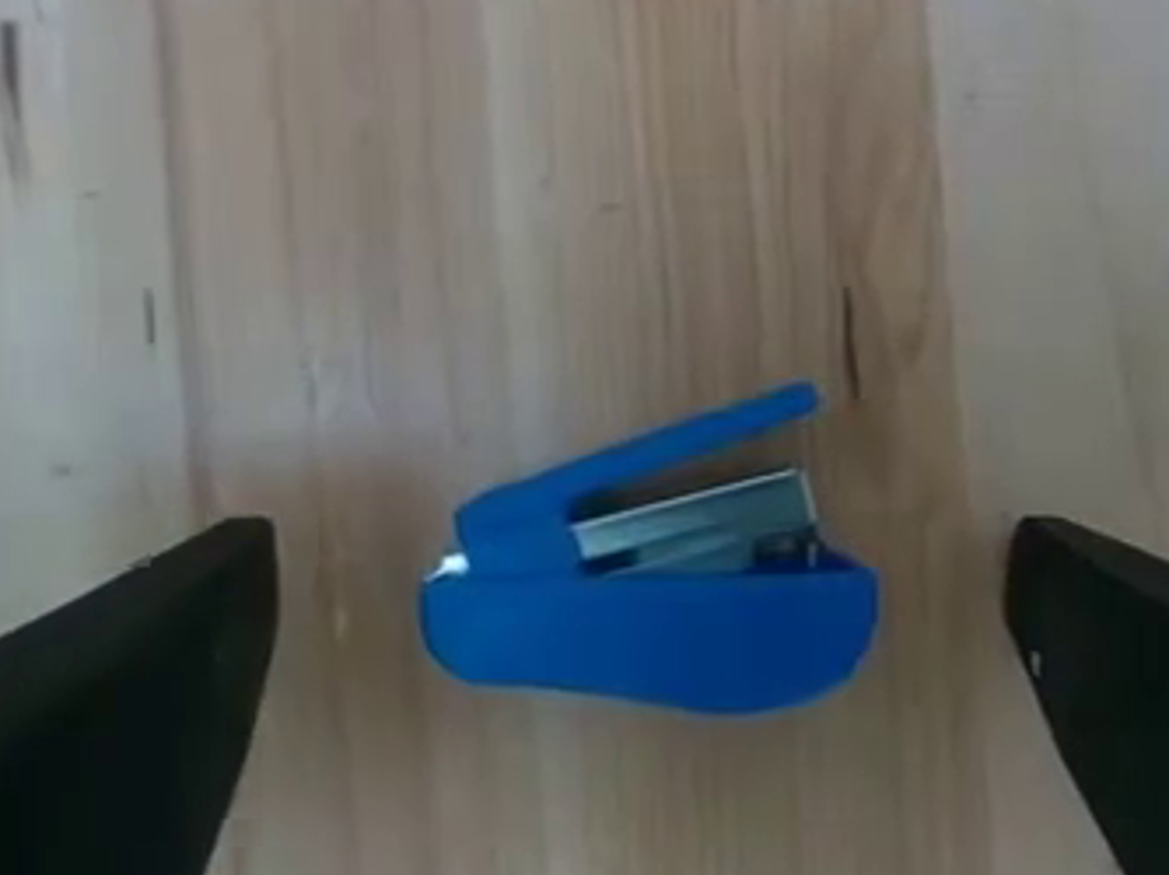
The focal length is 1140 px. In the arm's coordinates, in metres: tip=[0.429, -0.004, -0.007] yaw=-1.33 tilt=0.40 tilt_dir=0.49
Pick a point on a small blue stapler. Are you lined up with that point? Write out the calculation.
Small blue stapler: pixel (649, 589)
Spot straight below the gripper: (654, 565)
Offset right in the image: about 0.000 m
Offset up in the image: about 0.000 m
Image right, in the arm's axes = (cos(yaw), sin(yaw)) = (cos(-1.33), sin(-1.33)) = (0.238, -0.971)
Image up, in the arm's axes = (-sin(yaw), cos(yaw)) = (0.971, 0.238)
Move = offset right * image right + offset up * image up = 0.000 * (0.238, -0.971) + 0.000 * (0.971, 0.238) = (0.000, 0.000) m
Goal = tip + move = (0.429, -0.004) + (0.000, 0.000) = (0.429, -0.004) m
Length of the move = sqrt(0.000^2 + 0.000^2) = 0.000 m
Lined up (within 0.02 m)? 0.000 < 0.02, so yes
